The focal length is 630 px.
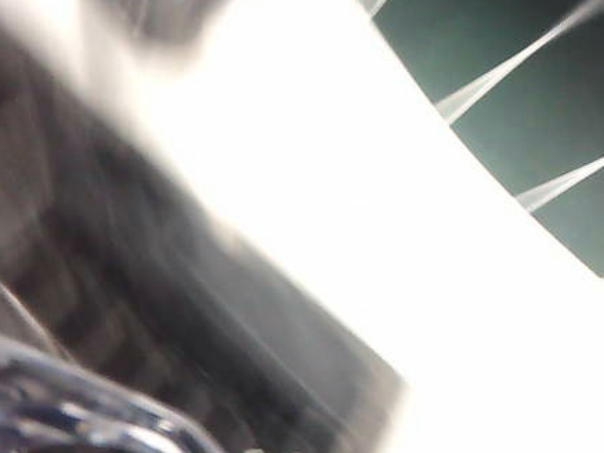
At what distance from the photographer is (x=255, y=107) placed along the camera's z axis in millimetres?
386

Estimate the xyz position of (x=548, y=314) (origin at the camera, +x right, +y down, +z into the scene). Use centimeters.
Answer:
(16.8, 6.0, 42.1)

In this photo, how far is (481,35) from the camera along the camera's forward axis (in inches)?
13.45

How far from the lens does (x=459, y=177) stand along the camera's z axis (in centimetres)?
38.7

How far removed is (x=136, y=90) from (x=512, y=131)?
0.703ft

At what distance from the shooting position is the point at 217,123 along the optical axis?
36.5cm

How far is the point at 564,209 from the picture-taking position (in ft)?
1.25

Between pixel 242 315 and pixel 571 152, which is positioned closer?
pixel 242 315

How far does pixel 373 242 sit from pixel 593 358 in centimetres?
18.0

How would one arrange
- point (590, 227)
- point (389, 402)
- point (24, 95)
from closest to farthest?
point (24, 95)
point (389, 402)
point (590, 227)

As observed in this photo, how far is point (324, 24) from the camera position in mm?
372

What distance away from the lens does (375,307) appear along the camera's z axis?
36.9 cm

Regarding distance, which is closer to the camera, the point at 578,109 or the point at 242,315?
the point at 242,315

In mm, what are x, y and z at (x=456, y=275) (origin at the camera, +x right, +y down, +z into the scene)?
(105, 33, 419)

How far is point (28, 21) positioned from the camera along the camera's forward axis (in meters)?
0.32

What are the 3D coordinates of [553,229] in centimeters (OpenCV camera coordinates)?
(16.0, 0.2, 39.4)

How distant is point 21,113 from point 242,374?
16.7cm

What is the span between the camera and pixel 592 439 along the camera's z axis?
0.41 m

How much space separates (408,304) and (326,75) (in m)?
0.15

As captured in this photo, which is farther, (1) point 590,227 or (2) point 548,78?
(1) point 590,227

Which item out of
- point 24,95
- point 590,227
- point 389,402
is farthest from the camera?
point 590,227

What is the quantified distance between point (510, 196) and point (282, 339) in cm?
17.7

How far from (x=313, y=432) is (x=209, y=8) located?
0.705ft
